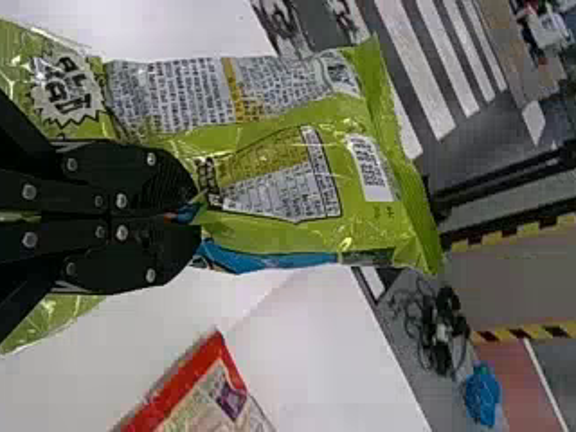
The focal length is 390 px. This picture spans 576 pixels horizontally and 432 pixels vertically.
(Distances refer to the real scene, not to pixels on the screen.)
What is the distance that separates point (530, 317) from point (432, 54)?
2387 mm

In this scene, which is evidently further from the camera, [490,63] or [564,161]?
[490,63]

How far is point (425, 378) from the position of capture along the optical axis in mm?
1912

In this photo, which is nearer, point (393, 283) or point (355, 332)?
point (355, 332)

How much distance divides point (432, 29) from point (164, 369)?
13.104ft

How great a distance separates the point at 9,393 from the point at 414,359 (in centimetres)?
191.2

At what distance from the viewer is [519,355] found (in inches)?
110.39

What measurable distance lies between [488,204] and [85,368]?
244.0 centimetres

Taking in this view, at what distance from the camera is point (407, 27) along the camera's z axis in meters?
3.101

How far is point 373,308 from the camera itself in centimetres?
178.0

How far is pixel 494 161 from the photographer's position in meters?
3.801

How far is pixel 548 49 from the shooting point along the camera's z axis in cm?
754.2

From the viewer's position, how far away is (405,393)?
24.51 inches

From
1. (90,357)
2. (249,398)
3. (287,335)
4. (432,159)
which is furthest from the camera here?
(432,159)

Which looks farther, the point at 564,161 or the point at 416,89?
the point at 416,89

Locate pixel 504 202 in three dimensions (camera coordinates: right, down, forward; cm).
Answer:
(128.0, -8.0, 220.0)

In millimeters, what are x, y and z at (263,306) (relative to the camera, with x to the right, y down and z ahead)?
(-27, 105, 458)

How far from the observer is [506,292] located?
2077 millimetres

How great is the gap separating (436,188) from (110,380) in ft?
8.550

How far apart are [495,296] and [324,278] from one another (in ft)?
6.461

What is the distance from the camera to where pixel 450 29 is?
397.2 centimetres

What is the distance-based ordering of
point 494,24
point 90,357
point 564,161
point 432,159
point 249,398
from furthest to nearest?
point 494,24 → point 432,159 → point 564,161 → point 249,398 → point 90,357

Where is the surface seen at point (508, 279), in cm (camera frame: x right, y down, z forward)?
(121.4, 35.3, 205.1)
